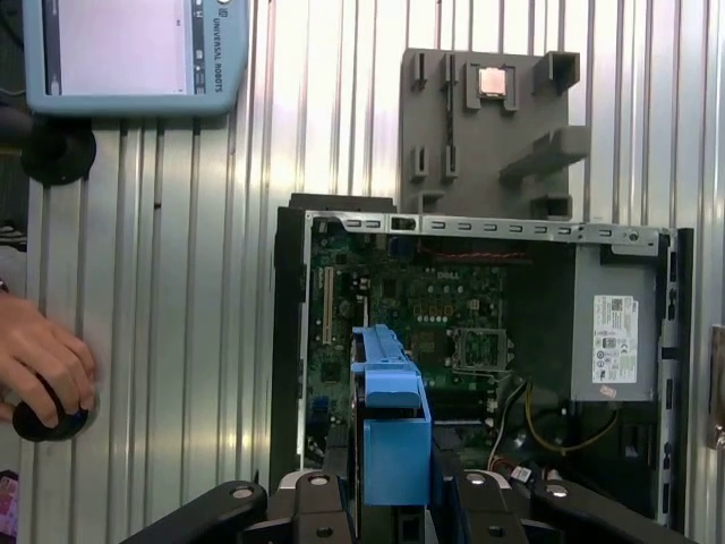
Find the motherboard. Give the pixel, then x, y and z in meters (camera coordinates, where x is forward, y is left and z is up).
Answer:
(431,319), at (0.518, -0.082, -0.048)

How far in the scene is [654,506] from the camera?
0.39 m

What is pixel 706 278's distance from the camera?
0.58 meters

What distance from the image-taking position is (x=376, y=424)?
13.9cm

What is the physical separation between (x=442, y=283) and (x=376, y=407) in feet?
1.30

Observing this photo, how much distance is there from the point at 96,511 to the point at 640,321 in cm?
60.0

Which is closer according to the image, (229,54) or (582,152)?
(582,152)

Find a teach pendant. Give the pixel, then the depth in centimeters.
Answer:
(125, 58), 47.9 centimeters

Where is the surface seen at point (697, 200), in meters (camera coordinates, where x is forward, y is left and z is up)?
(0.580, -0.441, 0.101)

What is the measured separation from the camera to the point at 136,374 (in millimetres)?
507

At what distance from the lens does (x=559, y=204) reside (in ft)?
1.70

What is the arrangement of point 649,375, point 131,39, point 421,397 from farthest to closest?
point 131,39
point 649,375
point 421,397

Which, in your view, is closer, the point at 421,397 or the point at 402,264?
the point at 421,397

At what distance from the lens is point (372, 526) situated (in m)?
0.14

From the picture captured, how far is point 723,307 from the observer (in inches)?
22.97

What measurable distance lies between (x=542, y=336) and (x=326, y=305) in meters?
0.23

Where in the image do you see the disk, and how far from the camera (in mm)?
(392, 431), 139 mm

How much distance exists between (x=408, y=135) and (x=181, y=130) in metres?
0.26

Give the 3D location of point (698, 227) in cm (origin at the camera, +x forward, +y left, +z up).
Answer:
(58.0, -44.2, 6.5)

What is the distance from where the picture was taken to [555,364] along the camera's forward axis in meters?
0.42
